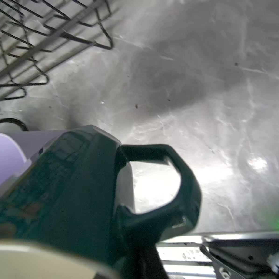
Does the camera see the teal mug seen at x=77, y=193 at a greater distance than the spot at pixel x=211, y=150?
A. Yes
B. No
B.
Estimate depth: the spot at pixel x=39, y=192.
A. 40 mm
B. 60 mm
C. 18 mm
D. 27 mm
B.
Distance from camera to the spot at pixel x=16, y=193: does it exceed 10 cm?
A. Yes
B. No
B.
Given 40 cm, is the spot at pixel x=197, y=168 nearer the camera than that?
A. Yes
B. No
A.
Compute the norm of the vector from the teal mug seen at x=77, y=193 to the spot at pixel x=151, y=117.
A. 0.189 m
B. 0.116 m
A.
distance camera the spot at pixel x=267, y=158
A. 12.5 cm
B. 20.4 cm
B.
